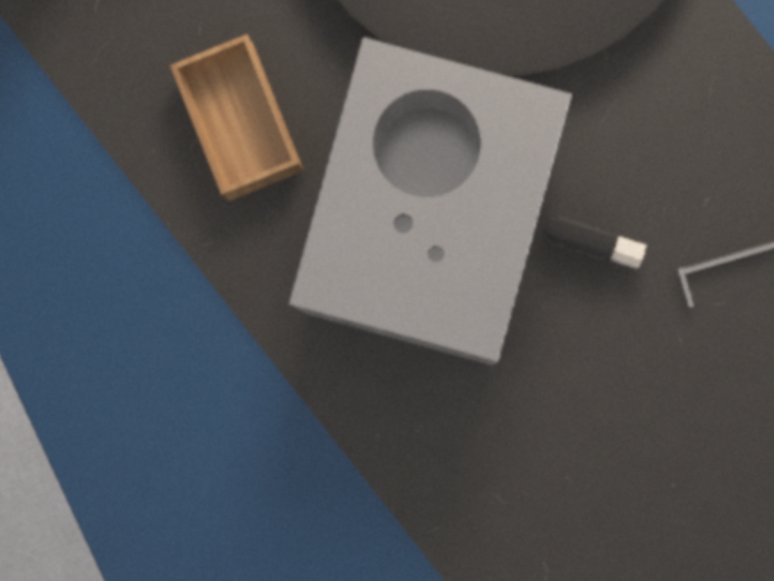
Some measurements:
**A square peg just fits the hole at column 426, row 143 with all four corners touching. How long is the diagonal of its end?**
5.1 centimetres.

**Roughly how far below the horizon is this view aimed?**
83 deg.

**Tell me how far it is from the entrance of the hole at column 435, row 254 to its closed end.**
0.5 centimetres.

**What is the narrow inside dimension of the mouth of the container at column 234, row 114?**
3.7 centimetres.

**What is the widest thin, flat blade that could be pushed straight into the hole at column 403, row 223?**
0.9 centimetres.

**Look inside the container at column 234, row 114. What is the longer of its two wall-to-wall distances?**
6.6 centimetres.

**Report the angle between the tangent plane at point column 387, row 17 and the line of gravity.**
76 deg.

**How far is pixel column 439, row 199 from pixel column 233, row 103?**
13.7 centimetres.

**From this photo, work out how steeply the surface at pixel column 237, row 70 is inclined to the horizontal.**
0 deg.

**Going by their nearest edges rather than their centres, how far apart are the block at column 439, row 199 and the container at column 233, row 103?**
2.2 centimetres.

